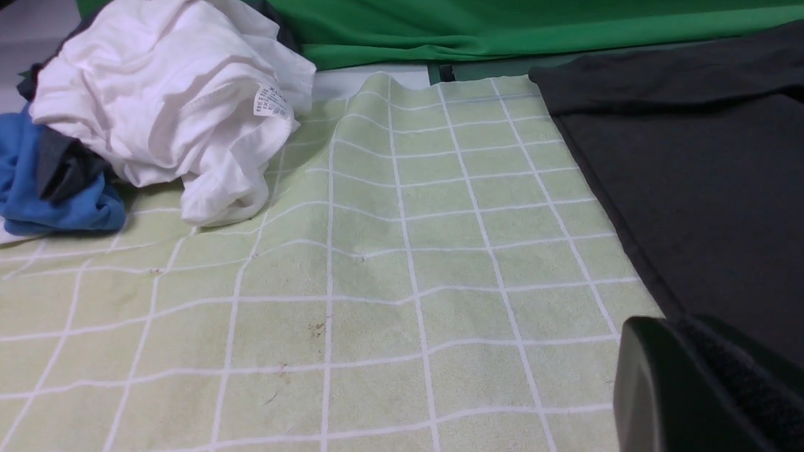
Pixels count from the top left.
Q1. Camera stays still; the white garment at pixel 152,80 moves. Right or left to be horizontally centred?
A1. Right.

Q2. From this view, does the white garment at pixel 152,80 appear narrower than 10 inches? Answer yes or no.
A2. Yes.

